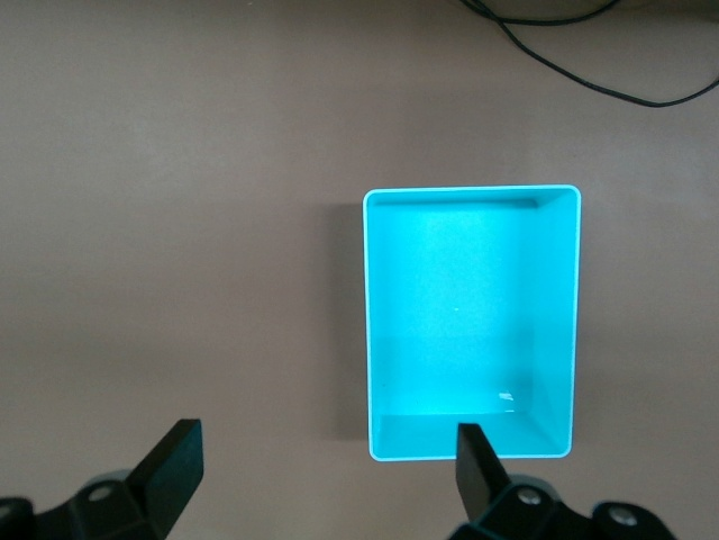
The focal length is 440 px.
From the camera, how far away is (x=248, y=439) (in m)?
0.613

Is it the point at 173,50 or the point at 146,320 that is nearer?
the point at 173,50

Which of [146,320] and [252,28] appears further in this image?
[146,320]

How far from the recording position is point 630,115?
558 millimetres

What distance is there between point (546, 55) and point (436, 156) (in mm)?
188

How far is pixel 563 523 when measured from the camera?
0.100 metres

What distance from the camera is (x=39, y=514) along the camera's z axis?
107mm

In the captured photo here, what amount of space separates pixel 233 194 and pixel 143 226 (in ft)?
0.426

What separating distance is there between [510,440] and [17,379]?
2.210 ft

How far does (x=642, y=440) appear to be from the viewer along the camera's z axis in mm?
609

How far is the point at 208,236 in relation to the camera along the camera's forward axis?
22.85 inches

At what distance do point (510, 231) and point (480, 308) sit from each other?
11.1 centimetres

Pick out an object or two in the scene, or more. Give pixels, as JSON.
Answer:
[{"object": "cable", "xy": [584, 82]}]

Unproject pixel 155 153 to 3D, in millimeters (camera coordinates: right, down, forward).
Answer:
(-271, -155, 568)

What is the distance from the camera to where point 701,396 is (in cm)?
60.1

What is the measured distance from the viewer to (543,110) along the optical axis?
0.558m

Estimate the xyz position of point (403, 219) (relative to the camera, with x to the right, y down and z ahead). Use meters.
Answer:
(0.056, -0.069, 0.579)
